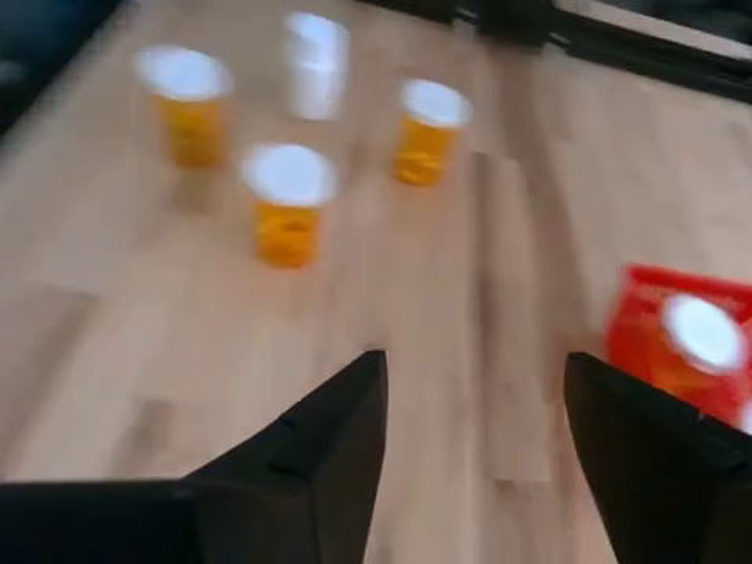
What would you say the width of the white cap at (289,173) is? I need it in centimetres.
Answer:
5.0 centimeters
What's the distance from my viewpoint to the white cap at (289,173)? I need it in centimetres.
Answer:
28.6 centimeters
